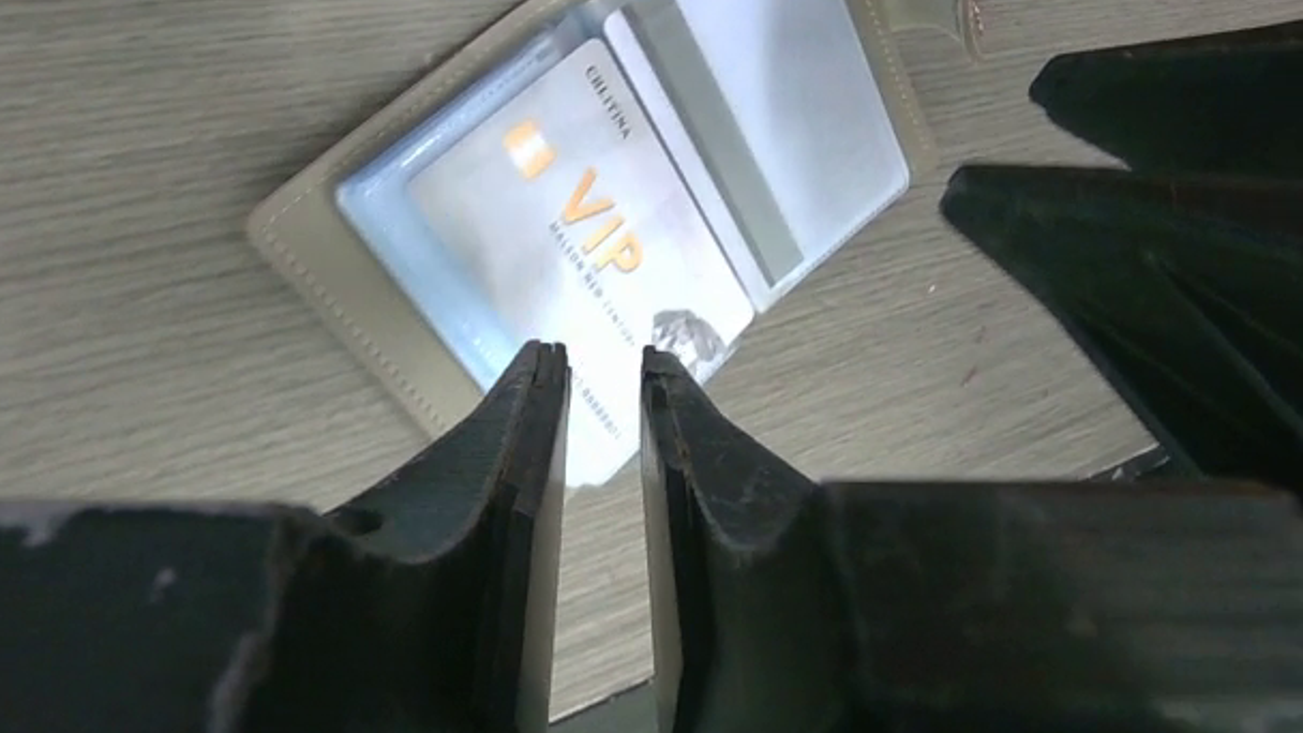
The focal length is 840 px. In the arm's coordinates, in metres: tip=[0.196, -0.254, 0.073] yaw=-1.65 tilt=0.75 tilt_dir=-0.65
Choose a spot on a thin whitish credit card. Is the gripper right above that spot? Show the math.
Thin whitish credit card: pixel (562, 204)
Spot straight below the gripper: (513, 299)
Offset right in the image: about 0.011 m
Offset up in the image: about 0.021 m
Image right, in the arm's axes = (cos(yaw), sin(yaw)) = (cos(-1.65), sin(-1.65)) = (-0.079, -0.997)
Image up, in the arm's axes = (-sin(yaw), cos(yaw)) = (0.997, -0.079)
Move = offset right * image right + offset up * image up = 0.011 * (-0.079, -0.997) + 0.021 * (0.997, -0.079) = (0.020, -0.013) m
Target = tip + move = (0.196, -0.254) + (0.020, -0.013) = (0.216, -0.267) m
Distance to move = sqrt(0.020^2 + (-0.013)^2) = 0.024 m
Lined up (within 0.02 m)? 0.024 >= 0.02, so no
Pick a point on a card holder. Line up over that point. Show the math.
Card holder: pixel (671, 131)
Spot straight below the gripper: (513, 299)
Offset right in the image: about 0.040 m
Offset up in the image: about 0.035 m
Image right, in the arm's axes = (cos(yaw), sin(yaw)) = (cos(-1.65), sin(-1.65)) = (-0.079, -0.997)
Image up, in the arm's axes = (-sin(yaw), cos(yaw)) = (0.997, -0.079)
Move = offset right * image right + offset up * image up = 0.040 * (-0.079, -0.997) + 0.035 * (0.997, -0.079) = (0.032, -0.043) m
Target = tip + move = (0.196, -0.254) + (0.032, -0.043) = (0.228, -0.297) m
Distance to move = sqrt(0.032^2 + (-0.043)^2) = 0.054 m
Lined up before moving (within 0.02 m)? 0.054 >= 0.02, so no
